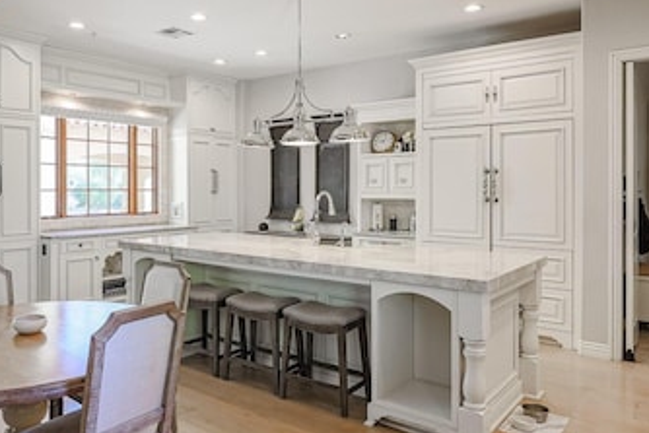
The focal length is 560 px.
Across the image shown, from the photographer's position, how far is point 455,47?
225 inches

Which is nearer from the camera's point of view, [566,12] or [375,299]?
[375,299]

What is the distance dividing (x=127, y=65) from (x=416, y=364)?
15.1 ft

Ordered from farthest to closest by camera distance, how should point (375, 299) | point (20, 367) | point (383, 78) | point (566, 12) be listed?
point (383, 78) > point (566, 12) > point (375, 299) > point (20, 367)

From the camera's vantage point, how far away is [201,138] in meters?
6.78

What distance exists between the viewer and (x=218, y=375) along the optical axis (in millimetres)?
3887

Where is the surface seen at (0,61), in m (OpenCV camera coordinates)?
(-2.90, -1.39, 4.73)

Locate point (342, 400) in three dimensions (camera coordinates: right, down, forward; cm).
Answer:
(9, 104, 325)

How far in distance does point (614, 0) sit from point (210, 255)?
136 inches

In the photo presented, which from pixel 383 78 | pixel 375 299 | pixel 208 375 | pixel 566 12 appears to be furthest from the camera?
pixel 383 78

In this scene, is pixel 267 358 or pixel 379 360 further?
pixel 267 358

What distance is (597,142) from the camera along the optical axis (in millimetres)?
4452

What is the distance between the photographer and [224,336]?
4.05m

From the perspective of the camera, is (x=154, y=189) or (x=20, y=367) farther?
(x=154, y=189)

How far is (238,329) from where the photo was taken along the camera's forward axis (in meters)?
4.36

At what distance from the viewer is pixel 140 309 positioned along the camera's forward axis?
5.86 ft

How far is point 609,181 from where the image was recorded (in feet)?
14.5

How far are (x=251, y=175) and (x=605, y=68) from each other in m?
4.21

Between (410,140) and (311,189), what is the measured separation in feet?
4.55

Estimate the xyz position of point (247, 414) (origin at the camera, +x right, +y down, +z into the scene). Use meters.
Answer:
(-0.46, 1.14, 3.27)

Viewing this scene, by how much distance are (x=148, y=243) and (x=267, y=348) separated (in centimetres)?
117

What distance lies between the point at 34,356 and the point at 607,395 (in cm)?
336

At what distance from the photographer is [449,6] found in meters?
4.57
